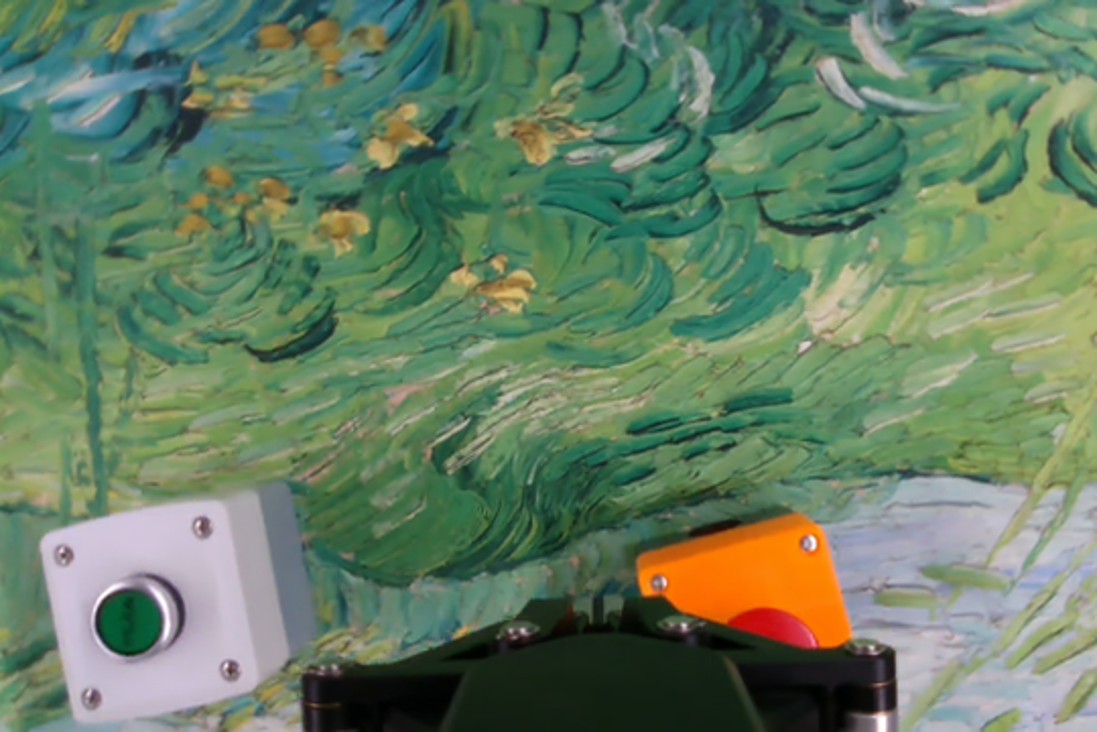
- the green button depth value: 13 inches
